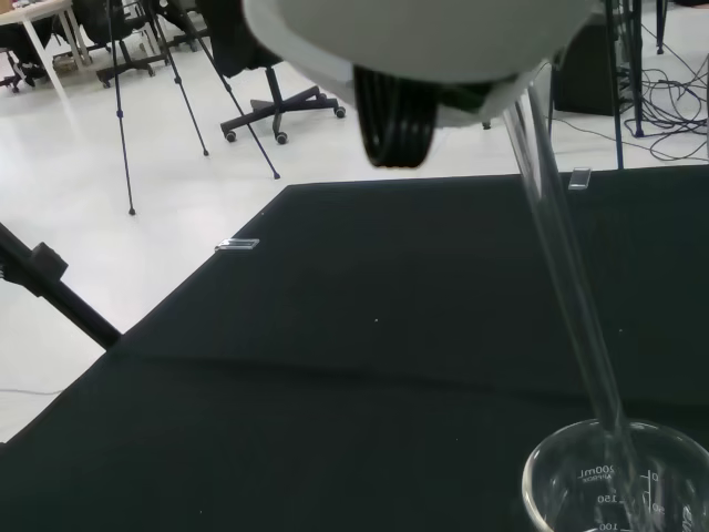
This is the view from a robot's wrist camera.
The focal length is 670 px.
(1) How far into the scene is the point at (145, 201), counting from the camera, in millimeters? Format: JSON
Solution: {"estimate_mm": 3043}
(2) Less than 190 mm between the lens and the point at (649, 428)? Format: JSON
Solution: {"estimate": false}
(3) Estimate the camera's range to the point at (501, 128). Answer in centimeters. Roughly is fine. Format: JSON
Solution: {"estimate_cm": 294}
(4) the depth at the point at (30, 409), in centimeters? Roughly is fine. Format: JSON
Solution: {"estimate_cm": 182}
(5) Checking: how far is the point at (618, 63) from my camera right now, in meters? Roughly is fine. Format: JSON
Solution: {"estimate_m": 2.68}
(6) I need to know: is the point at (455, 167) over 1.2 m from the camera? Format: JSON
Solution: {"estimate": true}
